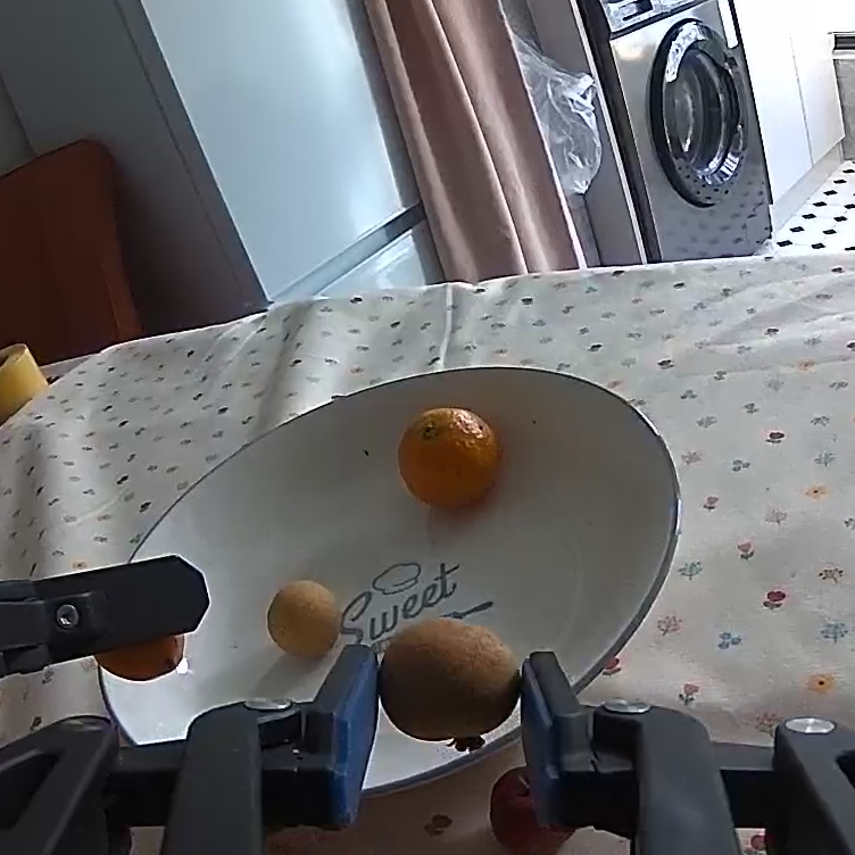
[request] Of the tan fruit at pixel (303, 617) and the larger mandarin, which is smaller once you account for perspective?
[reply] tan fruit
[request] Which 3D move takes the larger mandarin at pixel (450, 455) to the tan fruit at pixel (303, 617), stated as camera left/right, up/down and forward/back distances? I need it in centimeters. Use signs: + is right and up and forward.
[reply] (-4.9, -5.5, -3.7)
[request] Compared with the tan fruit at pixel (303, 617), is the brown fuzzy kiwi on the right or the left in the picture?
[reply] right
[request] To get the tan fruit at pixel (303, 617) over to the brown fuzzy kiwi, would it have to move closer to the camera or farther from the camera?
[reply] closer
